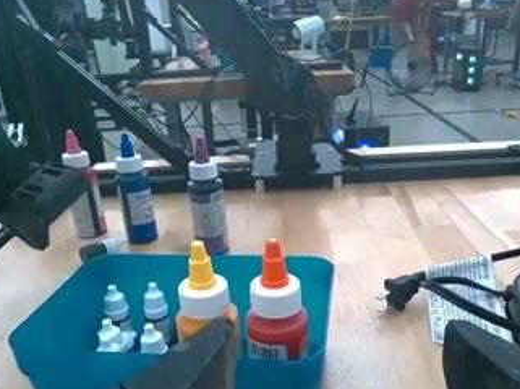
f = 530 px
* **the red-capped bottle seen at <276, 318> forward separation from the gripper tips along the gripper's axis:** 5.9 inches.
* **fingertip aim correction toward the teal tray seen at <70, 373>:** Left 5.1 inches and down 3.8 inches.
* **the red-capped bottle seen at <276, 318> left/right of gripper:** Left.
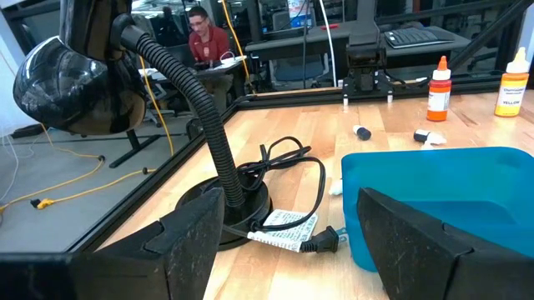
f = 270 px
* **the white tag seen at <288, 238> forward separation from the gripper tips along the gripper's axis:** 5.5 inches.
